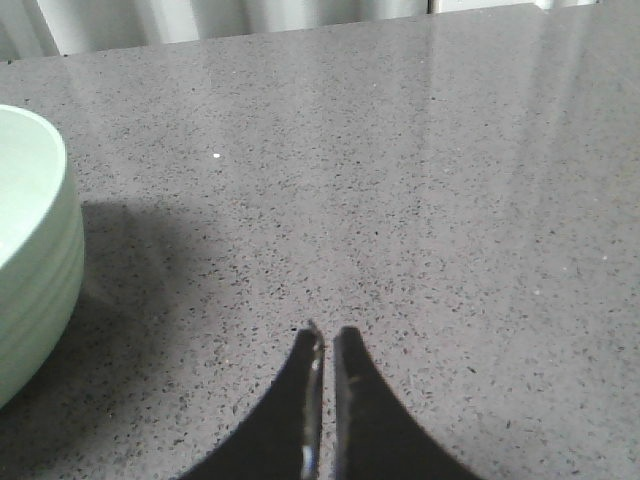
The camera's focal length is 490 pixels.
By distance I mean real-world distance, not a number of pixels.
I want to know how far the point at [464, 312] is from the point at [273, 138]. Spell it out.
Answer: twenty-two centimetres
Find the depth of the point at [142, 457]. Spell it out.
Answer: twenty-one centimetres
Please report the distance between the lens and the point at [407, 429]. Spell it out.
Answer: seven centimetres
Depth estimate for the point at [464, 312], please. Spell it out.
Answer: twenty-five centimetres
Please tell me whether the point at [458, 275] or the point at [342, 392] is farther from the camera.
Answer: the point at [458, 275]
How far apart are the point at [565, 83] and the point at [342, 392] in real space, point to point? Spell it out.
Answer: forty-two centimetres
